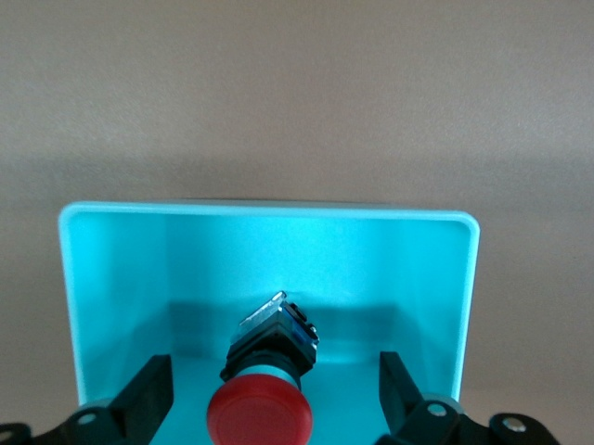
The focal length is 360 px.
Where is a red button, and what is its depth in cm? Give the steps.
Location: (256, 410)
Opposite edges: (208, 409), (310, 409)
Size in pixels = 310 − 208 = 102 px
Actual size ≈ 3.6 cm
Depth = focal length × actual size ÷ size in pixels = 360 × 3.6 ÷ 102 = 12.7 cm
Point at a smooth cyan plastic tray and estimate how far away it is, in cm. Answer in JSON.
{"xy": [165, 277], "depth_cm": 19.5}
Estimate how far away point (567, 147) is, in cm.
18.3
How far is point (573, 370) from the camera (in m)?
0.207
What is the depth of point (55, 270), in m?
0.199
